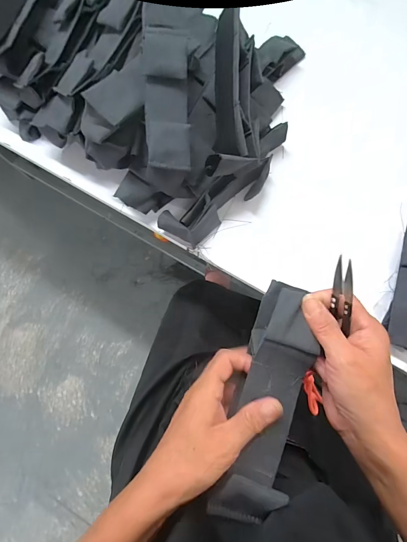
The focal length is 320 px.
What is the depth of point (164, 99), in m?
0.322
